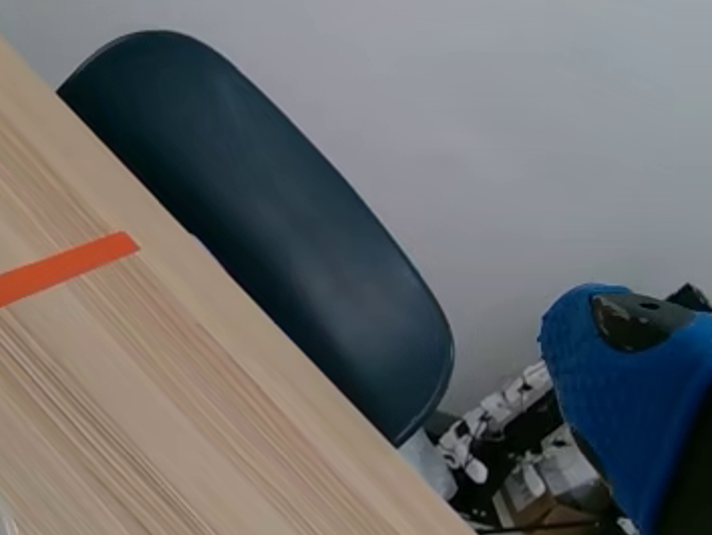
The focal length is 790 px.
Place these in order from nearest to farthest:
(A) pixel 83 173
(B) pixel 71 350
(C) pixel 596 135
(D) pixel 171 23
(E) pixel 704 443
(E) pixel 704 443 < (B) pixel 71 350 < (A) pixel 83 173 < (D) pixel 171 23 < (C) pixel 596 135

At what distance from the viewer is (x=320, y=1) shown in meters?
1.255

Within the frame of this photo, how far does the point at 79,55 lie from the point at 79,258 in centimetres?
81.3

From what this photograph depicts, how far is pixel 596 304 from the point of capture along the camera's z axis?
10.6cm

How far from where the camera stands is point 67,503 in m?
0.387

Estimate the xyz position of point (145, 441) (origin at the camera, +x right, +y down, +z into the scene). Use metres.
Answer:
(-0.123, 0.102, 0.451)

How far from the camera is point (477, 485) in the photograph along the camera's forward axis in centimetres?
210.4

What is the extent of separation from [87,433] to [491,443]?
180.3 cm

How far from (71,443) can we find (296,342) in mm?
278

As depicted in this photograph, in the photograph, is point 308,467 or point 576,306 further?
point 308,467

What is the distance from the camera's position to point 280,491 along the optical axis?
500 mm

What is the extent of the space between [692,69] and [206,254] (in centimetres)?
118.9

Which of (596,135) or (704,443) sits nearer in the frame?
(704,443)

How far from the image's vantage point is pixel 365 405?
64.4 cm

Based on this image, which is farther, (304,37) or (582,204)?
(582,204)

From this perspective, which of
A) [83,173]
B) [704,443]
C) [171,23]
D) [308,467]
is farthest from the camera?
[171,23]

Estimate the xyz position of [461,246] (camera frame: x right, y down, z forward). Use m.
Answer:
(0.218, -0.043, 1.674)

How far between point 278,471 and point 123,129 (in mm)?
363

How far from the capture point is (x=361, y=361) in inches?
25.79

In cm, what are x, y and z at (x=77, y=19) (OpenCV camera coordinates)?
(-42.7, -38.0, 118.4)

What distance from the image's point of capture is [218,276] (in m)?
0.619

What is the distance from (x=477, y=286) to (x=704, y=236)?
1.716 feet

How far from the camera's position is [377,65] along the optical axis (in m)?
1.351
